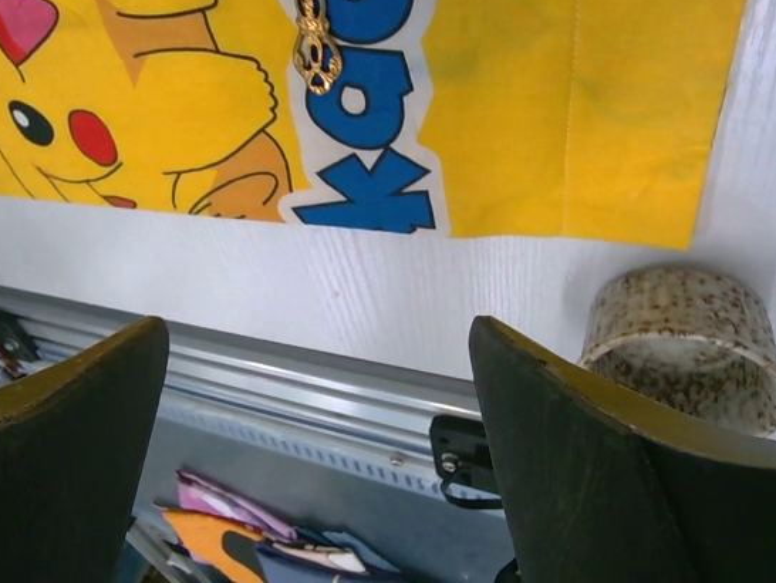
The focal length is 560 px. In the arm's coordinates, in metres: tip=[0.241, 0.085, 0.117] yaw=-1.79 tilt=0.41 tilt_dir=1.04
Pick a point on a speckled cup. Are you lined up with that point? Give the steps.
Speckled cup: pixel (682, 334)
Going straight down, the gripper lands at: (420, 131)
Offset right in the picture ≈ 0.108 m
Offset up in the picture ≈ -0.035 m
Picture right, in the arm's axes = (cos(yaw), sin(yaw)) = (cos(-1.79), sin(-1.79)) = (-0.217, -0.976)
Picture up, in the arm's axes = (-sin(yaw), cos(yaw)) = (0.976, -0.217)
Move = offset right × picture right + offset up × picture up = 0.108 × (-0.217, -0.976) + (-0.035) × (0.976, -0.217) = (-0.058, -0.098) m
New position = tip + move = (0.241, 0.085) + (-0.058, -0.098) = (0.183, -0.013) m
Length of the move = √((-0.058)² + (-0.098)²) = 0.114 m
Lined up (within 0.02 m)? 0.114 ≥ 0.02, so no
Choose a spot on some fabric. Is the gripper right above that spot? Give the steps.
Fabric: pixel (537, 49)
Going straight down, the gripper lands at: (420, 131)
Offset right in the picture ≈ 0.035 m
Offset up in the picture ≈ 0.041 m
Picture right, in the arm's axes = (cos(yaw), sin(yaw)) = (cos(-1.79), sin(-1.79)) = (-0.217, -0.976)
Picture up, in the arm's axes = (-sin(yaw), cos(yaw)) = (0.976, -0.217)
Move = offset right × picture right + offset up × picture up = 0.035 × (-0.217, -0.976) + 0.041 × (0.976, -0.217) = (0.032, -0.043) m
New position = tip + move = (0.241, 0.085) + (0.032, -0.043) = (0.273, 0.042) m
Length of the move = √(0.032² + (-0.043)²) = 0.054 m
Lined up (within 0.02 m)? 0.054 ≥ 0.02, so no
